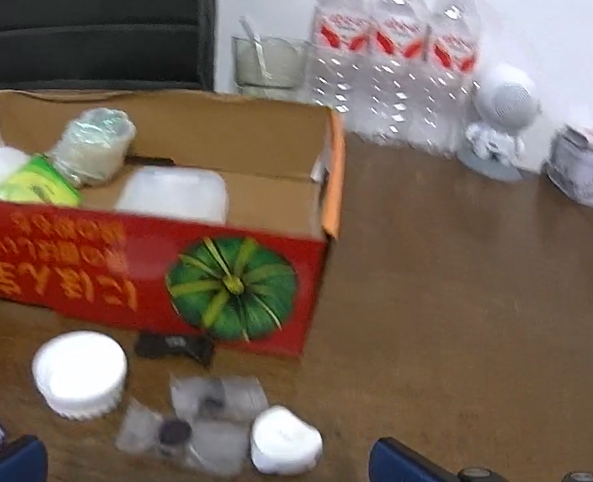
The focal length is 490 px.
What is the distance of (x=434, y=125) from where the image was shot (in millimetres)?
560

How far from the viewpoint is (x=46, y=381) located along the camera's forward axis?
0.179 m

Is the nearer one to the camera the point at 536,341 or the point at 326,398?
the point at 326,398

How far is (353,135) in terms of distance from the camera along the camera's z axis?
578mm

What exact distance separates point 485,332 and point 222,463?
7.05 inches

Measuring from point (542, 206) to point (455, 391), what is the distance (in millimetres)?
343

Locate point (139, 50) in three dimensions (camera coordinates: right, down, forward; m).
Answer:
(-0.148, -0.197, 0.456)

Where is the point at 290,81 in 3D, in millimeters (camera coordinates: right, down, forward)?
(-2, -178, 533)

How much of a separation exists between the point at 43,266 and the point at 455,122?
485 mm

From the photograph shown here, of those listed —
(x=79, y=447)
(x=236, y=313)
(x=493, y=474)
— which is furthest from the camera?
(x=236, y=313)

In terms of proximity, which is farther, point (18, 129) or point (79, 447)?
point (18, 129)

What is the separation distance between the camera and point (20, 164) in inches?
12.37

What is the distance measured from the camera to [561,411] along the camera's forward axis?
228 millimetres

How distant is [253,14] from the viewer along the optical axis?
545 mm

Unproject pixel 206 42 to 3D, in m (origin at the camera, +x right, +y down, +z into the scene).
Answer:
(-0.083, -0.206, 0.472)

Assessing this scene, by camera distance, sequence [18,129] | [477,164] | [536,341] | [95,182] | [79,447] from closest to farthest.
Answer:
[79,447] < [536,341] < [95,182] < [18,129] < [477,164]

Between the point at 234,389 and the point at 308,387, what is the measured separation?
0.036 m

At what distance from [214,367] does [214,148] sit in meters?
0.239

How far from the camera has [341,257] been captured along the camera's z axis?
0.327 m

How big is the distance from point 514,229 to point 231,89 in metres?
0.356

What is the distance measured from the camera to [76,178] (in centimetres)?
35.8

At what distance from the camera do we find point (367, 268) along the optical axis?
320 millimetres

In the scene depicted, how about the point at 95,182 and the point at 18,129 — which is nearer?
the point at 95,182
